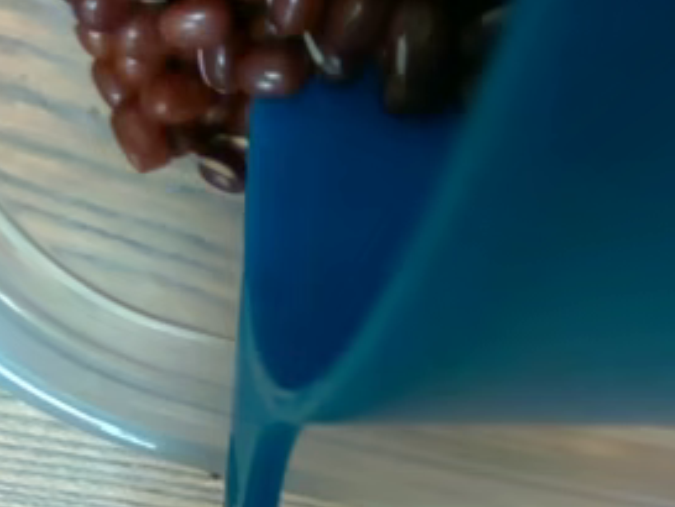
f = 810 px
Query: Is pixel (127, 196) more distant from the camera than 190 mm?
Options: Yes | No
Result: No
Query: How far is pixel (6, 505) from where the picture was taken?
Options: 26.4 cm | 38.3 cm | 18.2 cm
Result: 18.2 cm
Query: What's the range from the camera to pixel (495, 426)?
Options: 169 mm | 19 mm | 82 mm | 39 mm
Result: 169 mm
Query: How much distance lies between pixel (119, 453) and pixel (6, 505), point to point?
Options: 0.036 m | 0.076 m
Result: 0.036 m
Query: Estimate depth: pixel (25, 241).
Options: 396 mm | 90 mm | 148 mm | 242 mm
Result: 148 mm
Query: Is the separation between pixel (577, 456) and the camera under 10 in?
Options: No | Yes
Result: Yes
